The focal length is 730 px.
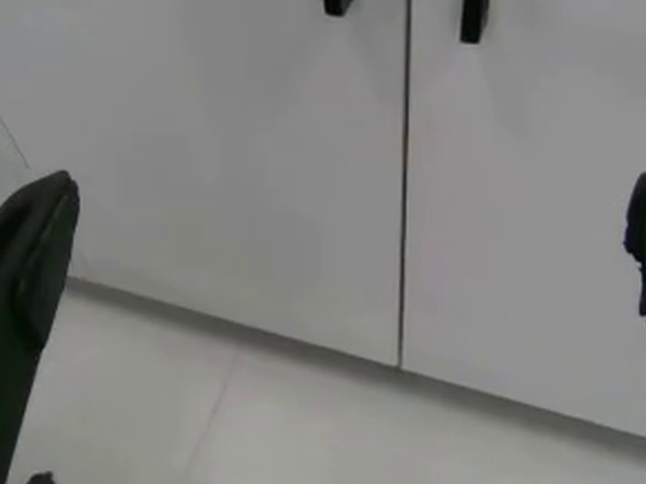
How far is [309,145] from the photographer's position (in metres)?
0.543

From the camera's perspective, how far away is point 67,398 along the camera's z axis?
2.942 feet

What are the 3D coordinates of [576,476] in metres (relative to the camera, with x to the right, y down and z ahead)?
(0.272, 0.253, 0.796)

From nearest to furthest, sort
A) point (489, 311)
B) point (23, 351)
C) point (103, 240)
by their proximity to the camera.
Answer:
1. point (23, 351)
2. point (489, 311)
3. point (103, 240)

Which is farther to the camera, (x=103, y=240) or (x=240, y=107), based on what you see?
(x=103, y=240)

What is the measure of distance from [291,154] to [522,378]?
0.342m

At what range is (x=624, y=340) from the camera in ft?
2.001

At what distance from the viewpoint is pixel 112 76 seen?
0.559 metres

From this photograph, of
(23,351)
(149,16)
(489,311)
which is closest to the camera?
(23,351)

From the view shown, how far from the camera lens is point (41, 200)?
115mm

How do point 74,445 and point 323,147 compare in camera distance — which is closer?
point 323,147

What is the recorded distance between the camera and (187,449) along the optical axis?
848 mm

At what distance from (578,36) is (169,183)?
392 mm

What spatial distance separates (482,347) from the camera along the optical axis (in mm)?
703

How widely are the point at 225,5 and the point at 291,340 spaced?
1.756 feet

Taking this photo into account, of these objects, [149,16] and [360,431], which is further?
[360,431]

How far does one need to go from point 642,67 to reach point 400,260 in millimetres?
284

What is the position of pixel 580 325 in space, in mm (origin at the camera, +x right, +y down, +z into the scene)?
(213, 69, 611)

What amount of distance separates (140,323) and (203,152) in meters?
0.419

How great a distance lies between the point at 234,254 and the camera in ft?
2.369

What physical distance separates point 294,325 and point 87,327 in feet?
1.024

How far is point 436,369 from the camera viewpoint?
777 mm

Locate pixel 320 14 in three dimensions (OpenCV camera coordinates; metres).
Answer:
(-0.002, -0.139, 0.435)
